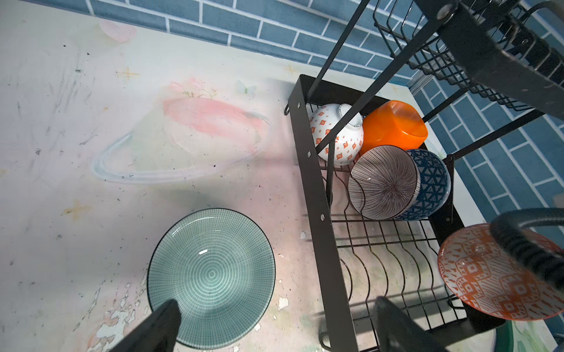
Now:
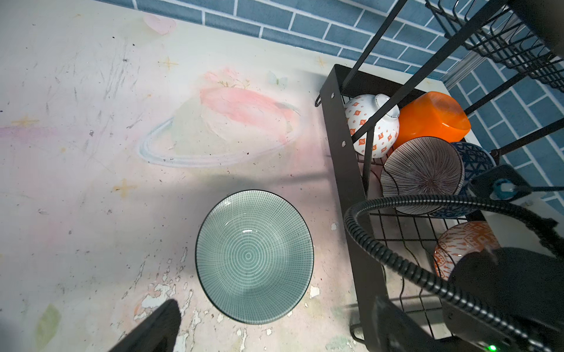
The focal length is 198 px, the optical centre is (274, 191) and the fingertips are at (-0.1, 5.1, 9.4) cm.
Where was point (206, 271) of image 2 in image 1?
[162, 298]
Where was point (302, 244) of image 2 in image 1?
[265, 260]
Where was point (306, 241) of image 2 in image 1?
[268, 257]
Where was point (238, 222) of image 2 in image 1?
[200, 240]
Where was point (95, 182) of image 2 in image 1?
[42, 205]
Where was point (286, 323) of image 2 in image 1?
[254, 338]
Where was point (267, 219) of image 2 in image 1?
[230, 236]
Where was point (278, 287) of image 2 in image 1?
[241, 305]
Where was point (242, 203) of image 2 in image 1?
[201, 222]
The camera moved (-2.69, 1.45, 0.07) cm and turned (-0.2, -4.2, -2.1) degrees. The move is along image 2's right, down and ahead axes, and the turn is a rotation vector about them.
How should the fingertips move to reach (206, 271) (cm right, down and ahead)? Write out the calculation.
Match in image 1: (162, 298)
Lens distortion: small
Without the rotation = (162, 298) rotated by (0.2, 4.2, 2.1) degrees = (177, 289)
Disparity in x = 177 - 206 = -29 px
Pixels from centre = 177 - 274 = -97 px
Depth = (focal length × move right - pixels from centre × move ahead) / disparity = (198 × (-2.69) - (-97) × 0.07) / (-29) = (-532.62 - (-6.79)) / (-29) = -525.83 / (-29) = 18.1 cm
Right of the camera ≈ -6.2 cm
Down from the camera ≈ 6.8 cm
From the fingertips = (right, down, depth) - fingertips = (-6.2, 6.8, 18.1) - (-0.1, 5.1, 9.4) = (-6.1, 1.7, 8.7) cm
Between the fingers? no
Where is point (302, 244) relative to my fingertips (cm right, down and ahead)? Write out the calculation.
Match in image 1: (265, 260)
Lens distortion: small
Without the rotation = (265, 260) rotated by (0.2, 4.2, 2.1) degrees = (277, 259)
Disparity in x = 277 - 302 = -25 px
Pixels from centre = 277 - 274 = 3 px
Depth = (focal length × move right - pixels from centre × move ahead) / disparity = (198 × (-2.69) - 3 × 0.07) / (-25) = (-532.62 - 0.21) / (-25) = -532.83 / (-25) = 21.3 cm
Right of the camera ≈ 3.0 cm
Down from the camera ≈ 5.3 cm
From the fingertips = (right, down, depth) - fingertips = (3.0, 5.3, 21.3) - (-0.1, 5.1, 9.4) = (3.1, 0.2, 11.9) cm
Between the fingers? no
